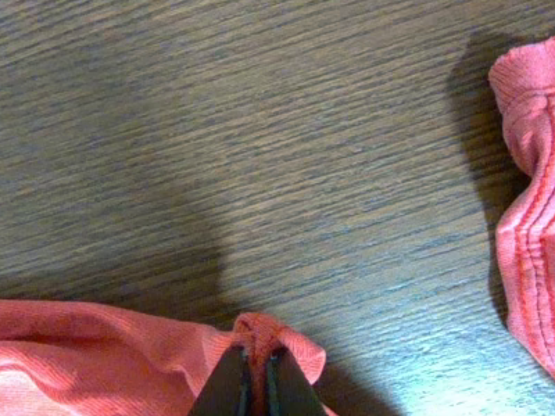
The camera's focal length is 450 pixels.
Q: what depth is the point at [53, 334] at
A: 12.9 cm
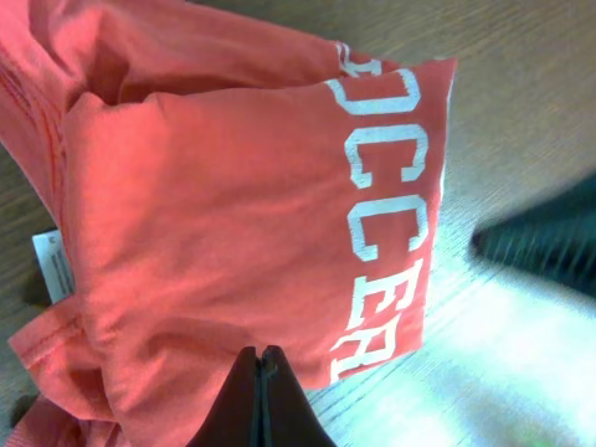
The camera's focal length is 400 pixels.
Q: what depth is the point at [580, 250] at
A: 15.8 cm
